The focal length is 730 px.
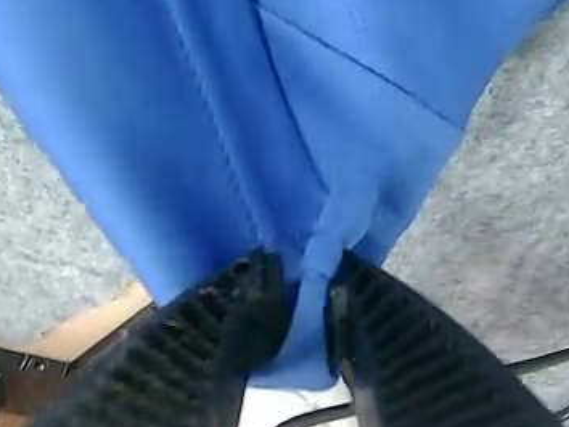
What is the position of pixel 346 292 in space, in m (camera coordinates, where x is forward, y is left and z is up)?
(0.126, -0.011, -0.014)

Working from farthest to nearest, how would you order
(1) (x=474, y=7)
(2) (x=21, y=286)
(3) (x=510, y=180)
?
(2) (x=21, y=286), (3) (x=510, y=180), (1) (x=474, y=7)

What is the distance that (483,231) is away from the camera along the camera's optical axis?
0.203m

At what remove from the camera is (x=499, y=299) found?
0.224 m

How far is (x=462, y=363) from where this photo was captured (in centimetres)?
10.3

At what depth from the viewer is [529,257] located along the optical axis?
0.682ft

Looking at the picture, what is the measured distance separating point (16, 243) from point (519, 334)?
0.161 metres

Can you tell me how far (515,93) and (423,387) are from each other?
0.306ft

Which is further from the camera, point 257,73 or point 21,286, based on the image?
point 21,286

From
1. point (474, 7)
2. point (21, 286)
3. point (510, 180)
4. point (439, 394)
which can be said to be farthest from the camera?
point (21, 286)

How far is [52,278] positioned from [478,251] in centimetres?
13.6

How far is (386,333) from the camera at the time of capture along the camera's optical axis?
0.368 feet

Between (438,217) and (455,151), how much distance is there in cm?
2.5

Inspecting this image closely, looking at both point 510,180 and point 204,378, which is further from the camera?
point 510,180

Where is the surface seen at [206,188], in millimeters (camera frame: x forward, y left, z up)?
(167, 18, 6)

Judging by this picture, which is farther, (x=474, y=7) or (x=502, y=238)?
(x=502, y=238)

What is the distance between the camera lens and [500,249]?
20.7 cm

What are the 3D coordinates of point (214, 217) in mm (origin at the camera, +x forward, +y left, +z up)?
(168, 16, -1)

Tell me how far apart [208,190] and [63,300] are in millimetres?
107

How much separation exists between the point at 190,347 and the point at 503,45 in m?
0.096

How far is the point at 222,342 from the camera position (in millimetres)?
110

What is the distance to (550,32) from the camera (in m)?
0.156

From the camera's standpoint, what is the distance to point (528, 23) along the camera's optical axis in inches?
6.03
